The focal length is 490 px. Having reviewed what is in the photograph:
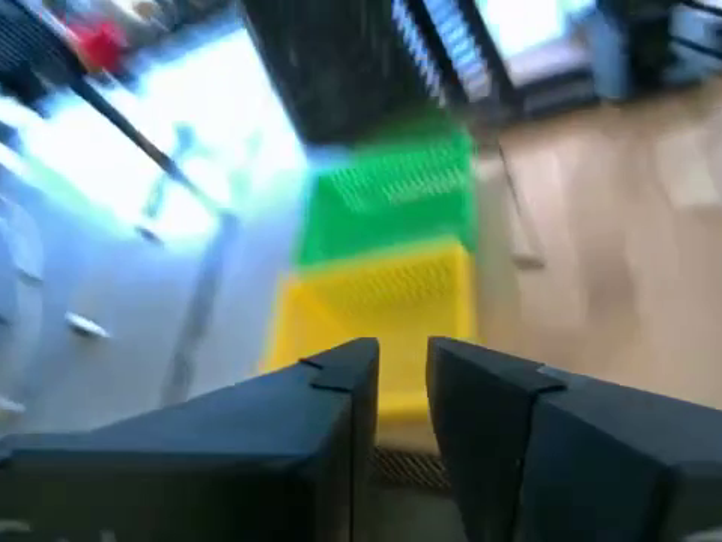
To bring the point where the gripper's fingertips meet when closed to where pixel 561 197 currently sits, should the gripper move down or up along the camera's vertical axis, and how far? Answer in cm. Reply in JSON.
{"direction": "up", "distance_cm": 10.6}

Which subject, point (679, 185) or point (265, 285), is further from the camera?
point (265, 285)

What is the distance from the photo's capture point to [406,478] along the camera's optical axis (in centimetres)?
31.9

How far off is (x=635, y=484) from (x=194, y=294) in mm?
2237

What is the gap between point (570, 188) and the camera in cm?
58.0

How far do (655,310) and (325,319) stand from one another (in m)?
0.315

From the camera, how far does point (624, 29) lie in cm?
56.6

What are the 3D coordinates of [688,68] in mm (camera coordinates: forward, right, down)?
(583, 393, -243)

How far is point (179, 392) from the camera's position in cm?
184.3

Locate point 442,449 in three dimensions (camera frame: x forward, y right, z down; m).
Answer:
(0.091, 0.015, 0.033)

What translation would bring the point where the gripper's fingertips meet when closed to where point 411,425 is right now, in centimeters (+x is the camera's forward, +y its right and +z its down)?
(21.8, 2.4, 8.4)

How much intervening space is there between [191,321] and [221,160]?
104.1 centimetres

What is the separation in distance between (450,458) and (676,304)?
467 millimetres

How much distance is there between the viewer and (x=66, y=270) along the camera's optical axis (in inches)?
107.45

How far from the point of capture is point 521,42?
2.499 feet

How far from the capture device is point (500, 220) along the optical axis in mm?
411

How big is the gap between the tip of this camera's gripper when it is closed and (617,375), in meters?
0.415

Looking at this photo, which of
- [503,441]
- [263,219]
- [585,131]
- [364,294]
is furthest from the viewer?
[263,219]

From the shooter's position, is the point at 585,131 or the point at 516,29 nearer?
the point at 585,131

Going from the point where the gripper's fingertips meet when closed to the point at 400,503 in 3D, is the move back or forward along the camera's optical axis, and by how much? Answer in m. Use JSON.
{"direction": "forward", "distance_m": 0.210}

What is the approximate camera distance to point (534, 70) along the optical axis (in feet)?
2.333

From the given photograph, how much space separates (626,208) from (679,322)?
0.477ft

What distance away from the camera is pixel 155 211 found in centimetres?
268.3

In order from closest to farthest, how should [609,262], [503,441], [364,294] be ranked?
1. [503,441]
2. [364,294]
3. [609,262]

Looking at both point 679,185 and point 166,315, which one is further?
point 166,315

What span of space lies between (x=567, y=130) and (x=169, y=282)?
2.031 meters

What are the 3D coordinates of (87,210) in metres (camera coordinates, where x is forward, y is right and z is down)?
(3.030, -1.716, -0.382)
